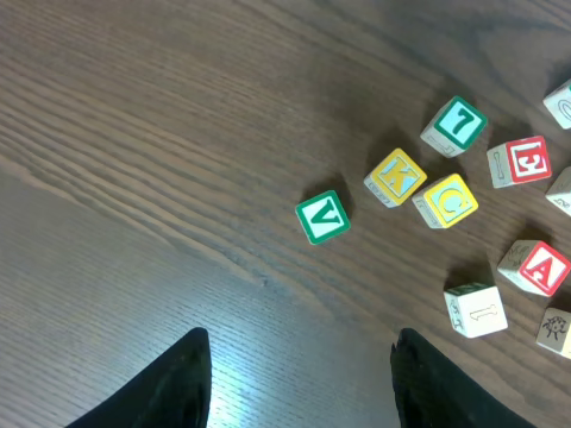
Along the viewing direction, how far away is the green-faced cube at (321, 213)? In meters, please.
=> The camera is 0.269m from the green-faced cube at (321, 213).
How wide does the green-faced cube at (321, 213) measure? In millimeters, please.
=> 30mm wide.
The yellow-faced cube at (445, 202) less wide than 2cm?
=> no
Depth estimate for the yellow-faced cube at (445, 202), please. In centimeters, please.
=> Estimated at 27.0cm.
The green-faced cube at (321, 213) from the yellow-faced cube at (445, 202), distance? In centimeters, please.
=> My estimate is 8.7cm.
